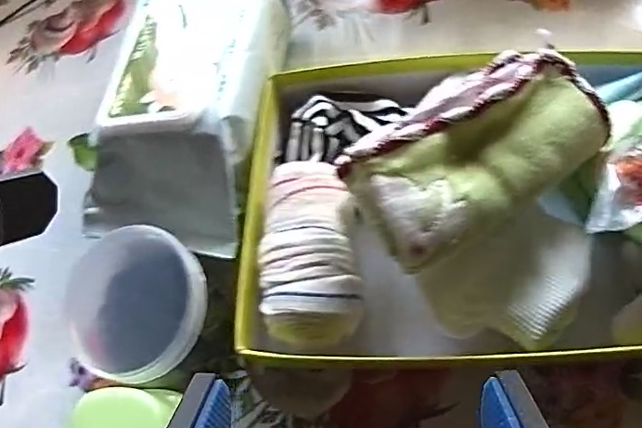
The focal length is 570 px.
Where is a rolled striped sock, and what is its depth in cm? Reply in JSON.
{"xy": [307, 256], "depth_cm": 24.1}
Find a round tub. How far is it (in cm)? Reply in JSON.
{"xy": [136, 302], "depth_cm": 23.6}
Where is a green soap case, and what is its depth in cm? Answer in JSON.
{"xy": [119, 423], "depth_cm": 21.0}
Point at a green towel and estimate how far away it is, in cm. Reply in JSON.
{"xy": [494, 164], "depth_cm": 21.3}
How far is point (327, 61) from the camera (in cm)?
34.0
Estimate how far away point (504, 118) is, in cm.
21.8
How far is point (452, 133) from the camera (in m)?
0.21
